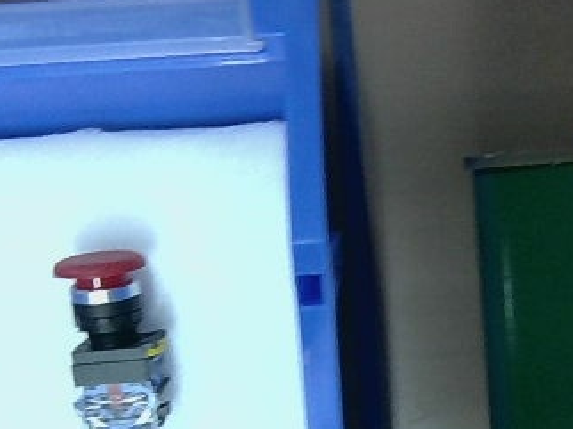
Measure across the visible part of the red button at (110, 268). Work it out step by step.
True span ≈ 3.5 cm
Edge pixels: (58, 275), (144, 265)
Apparent span = sqrt((144 - 58)^2 + (275 - 265)^2) = 87 px
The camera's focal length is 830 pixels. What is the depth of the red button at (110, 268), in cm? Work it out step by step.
Distance from the camera = focal length * true span / apparent span = 830 * 3.5 / 87 = 33.4 cm
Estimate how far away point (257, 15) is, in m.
0.307
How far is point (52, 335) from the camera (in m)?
0.367
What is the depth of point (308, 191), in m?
0.284
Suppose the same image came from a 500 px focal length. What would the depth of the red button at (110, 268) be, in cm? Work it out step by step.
Distance from the camera = focal length * true span / apparent span = 500 * 3.5 / 87 = 20.1 cm
